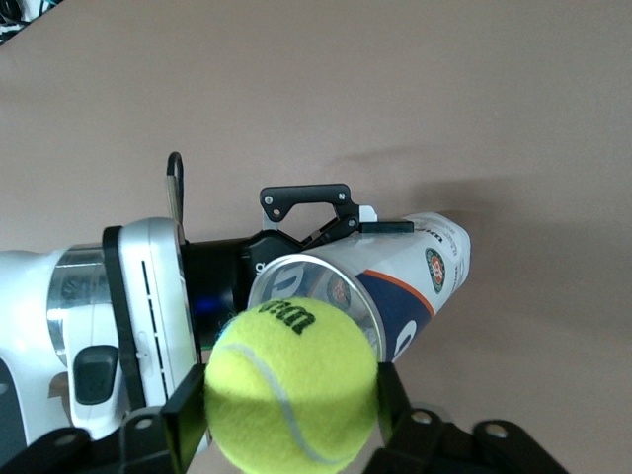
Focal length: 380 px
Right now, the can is 0.069 m from the gripper tips.
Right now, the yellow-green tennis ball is 0.049 m from the gripper tips.
